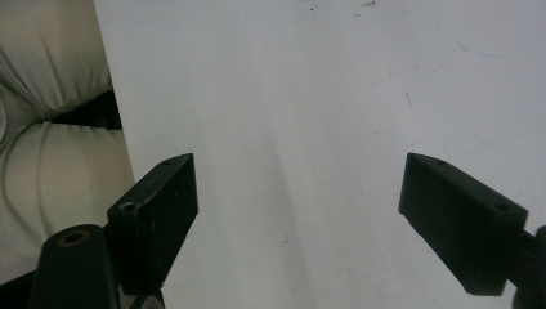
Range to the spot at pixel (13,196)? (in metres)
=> 0.324 m.
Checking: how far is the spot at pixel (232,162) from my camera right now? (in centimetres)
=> 22.6 cm.
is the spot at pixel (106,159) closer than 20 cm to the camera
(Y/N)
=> N.
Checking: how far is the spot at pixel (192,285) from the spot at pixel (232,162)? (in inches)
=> 3.8 in.
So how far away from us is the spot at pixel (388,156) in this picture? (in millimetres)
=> 228 mm.
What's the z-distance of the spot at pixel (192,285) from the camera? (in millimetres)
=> 209 mm.
